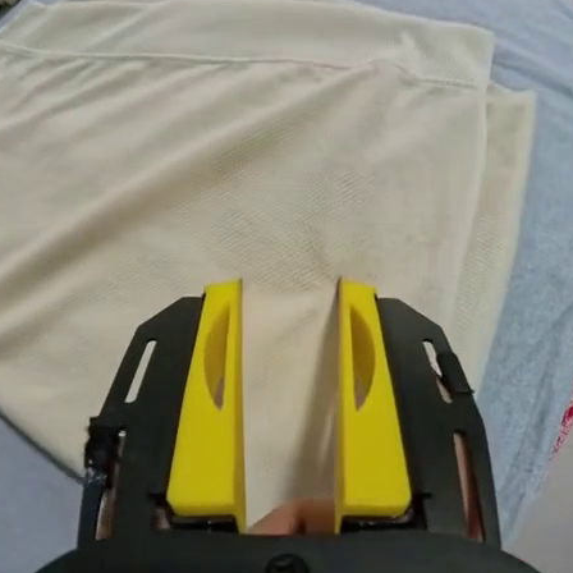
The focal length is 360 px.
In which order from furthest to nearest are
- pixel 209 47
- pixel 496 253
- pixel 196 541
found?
pixel 209 47
pixel 496 253
pixel 196 541

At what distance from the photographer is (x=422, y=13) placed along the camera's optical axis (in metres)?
0.228

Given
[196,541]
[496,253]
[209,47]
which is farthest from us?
[209,47]

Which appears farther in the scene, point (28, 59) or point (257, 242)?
point (28, 59)

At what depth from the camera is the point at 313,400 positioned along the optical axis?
6.51 inches

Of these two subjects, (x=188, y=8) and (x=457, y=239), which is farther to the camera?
(x=188, y=8)

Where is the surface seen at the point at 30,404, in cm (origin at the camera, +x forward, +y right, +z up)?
(18.3, -16.2, -7.2)

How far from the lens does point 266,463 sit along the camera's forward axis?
0.526ft

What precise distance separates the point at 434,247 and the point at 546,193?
89 mm

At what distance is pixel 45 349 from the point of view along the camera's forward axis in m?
0.189

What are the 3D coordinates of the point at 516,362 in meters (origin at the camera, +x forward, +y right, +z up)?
(0.165, 0.123, -0.040)

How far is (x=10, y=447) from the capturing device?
18.8 cm

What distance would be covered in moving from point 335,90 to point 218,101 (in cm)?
8.0

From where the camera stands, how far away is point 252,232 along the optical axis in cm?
20.0

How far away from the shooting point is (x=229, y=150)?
213mm

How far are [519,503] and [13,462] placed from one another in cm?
32.1

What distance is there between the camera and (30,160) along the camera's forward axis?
22.4cm

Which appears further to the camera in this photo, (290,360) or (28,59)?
(28,59)

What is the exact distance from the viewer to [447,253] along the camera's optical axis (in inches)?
7.05

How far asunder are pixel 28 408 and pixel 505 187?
12.55 inches

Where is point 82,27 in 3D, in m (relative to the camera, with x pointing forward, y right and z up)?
(0.262, -0.199, 0.253)

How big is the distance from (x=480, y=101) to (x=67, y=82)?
32.3cm

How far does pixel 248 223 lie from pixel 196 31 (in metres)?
0.184
